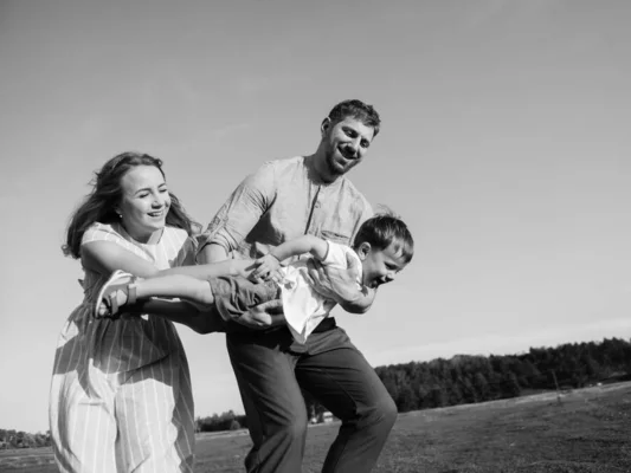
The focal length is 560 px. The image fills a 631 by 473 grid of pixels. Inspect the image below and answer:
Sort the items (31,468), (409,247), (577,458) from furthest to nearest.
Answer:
(31,468)
(577,458)
(409,247)

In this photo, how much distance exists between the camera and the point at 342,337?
355cm

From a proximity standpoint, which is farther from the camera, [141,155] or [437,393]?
[437,393]

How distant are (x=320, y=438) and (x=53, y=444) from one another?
16.7m

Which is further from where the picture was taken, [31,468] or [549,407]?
[549,407]

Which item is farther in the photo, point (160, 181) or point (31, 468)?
point (31, 468)

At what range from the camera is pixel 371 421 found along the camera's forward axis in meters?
3.29

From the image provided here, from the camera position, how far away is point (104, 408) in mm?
3160

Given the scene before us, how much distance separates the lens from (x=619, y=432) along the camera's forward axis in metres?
9.59

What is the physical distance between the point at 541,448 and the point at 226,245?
799 cm

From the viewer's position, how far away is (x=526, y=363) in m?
73.6

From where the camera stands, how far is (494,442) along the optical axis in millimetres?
11459

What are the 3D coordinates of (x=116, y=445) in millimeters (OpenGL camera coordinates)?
(-1130, -1188, -3206)

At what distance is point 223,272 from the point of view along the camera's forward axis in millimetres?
3002

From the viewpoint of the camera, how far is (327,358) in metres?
3.40

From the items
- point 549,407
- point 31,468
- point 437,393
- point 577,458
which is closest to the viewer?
point 577,458

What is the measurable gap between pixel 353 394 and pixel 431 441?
11.4 meters

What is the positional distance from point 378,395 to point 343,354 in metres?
0.32

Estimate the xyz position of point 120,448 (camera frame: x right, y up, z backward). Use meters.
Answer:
(-1.10, -1.20, -3.17)

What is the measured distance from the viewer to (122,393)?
3.23 metres

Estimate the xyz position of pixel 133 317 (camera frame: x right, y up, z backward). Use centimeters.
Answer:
(-102, -46, -317)

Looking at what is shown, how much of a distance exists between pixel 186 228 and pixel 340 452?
1821 mm

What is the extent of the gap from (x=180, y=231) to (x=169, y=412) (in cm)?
121
